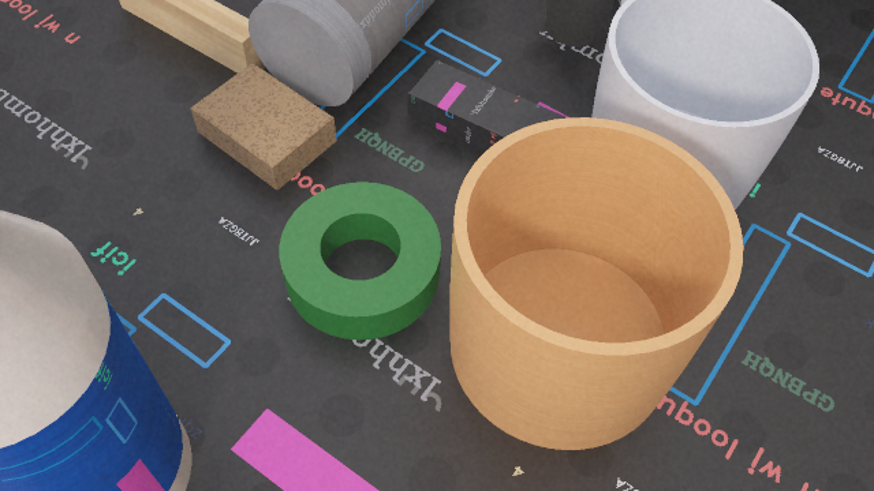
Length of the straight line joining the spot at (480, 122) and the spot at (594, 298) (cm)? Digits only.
9.6

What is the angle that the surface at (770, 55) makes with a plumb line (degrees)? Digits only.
2

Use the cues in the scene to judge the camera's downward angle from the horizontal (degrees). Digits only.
56

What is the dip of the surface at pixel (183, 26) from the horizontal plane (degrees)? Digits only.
90

